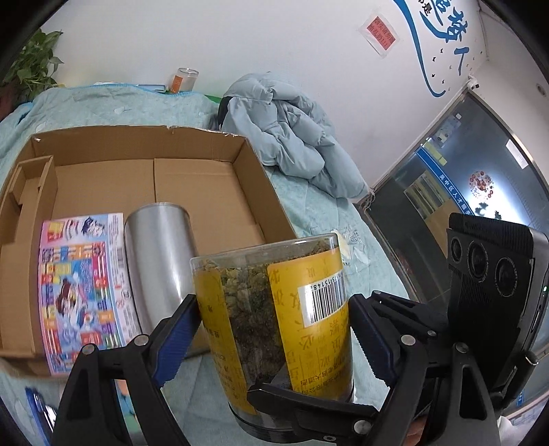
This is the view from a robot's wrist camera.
The distance between the lens and pixel [215, 187] is 14.6in.
As far as I can tell, the steel cylinder at [158, 261] is 7.0in from the camera.
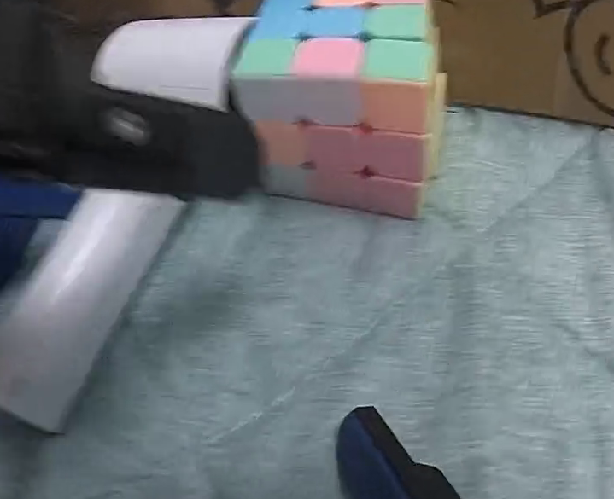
The distance between the lens and pixel [192, 143] is 4.0in.
As far as I can tell, pixel [443, 252] is 6.4in from the camera.
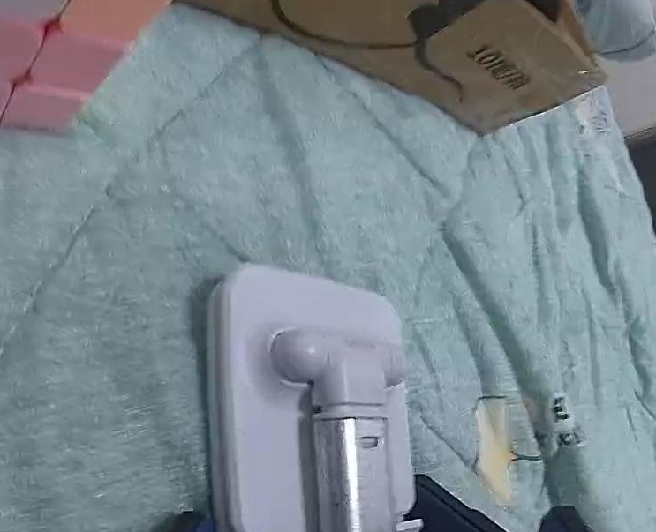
The distance between the lens and the lavender folded phone stand at [316, 430] is 4.9in.
As far as I can tell, pixel [328, 351] is 5.1in from the camera.
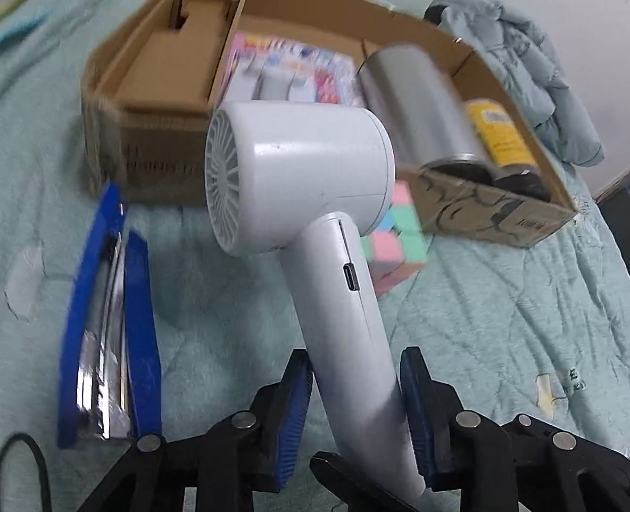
The distance between the lens and the white hair dryer at [299, 179] is 4.1in.
As far as I can tell, the yellow-labelled bottle at [504, 131] is 9.8in from the camera.
